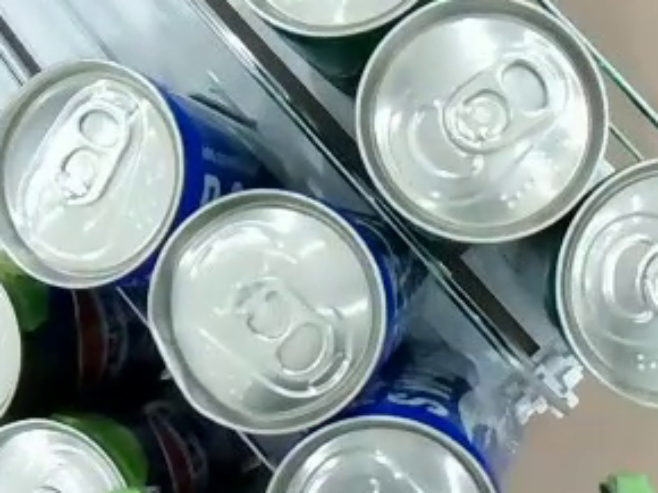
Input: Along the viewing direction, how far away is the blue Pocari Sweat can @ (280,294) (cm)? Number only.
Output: 16.9
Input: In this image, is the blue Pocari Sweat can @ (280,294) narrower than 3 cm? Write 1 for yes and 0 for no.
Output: 0
